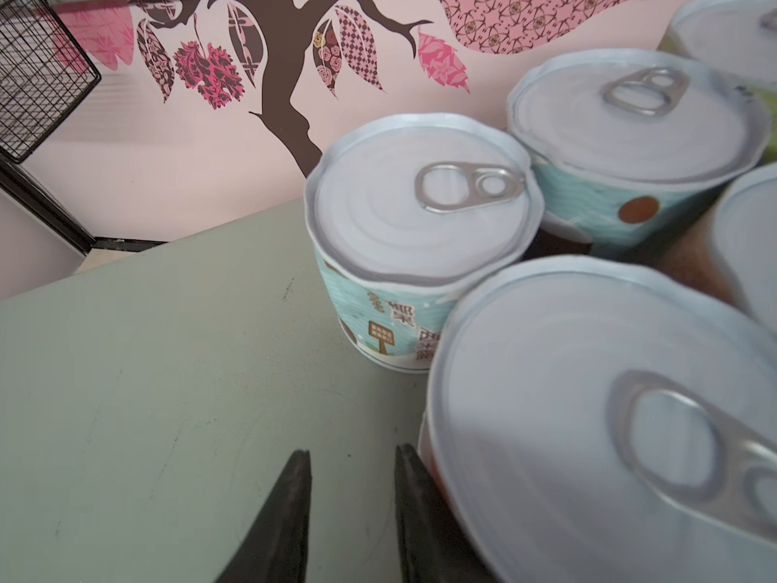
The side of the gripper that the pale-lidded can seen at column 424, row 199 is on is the right.
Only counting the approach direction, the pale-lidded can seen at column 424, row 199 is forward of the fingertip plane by 4.1cm.
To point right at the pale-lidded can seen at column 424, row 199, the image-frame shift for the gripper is up.
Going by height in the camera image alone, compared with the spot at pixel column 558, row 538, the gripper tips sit higher.
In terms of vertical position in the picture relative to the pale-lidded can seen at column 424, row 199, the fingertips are further down.
